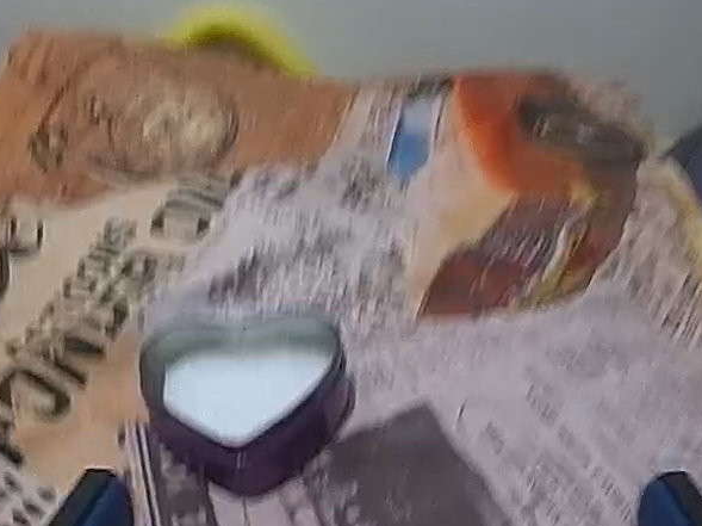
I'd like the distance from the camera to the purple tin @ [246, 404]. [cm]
It's 33.4 cm away.
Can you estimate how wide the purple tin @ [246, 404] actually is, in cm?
It measures about 9.5 cm.
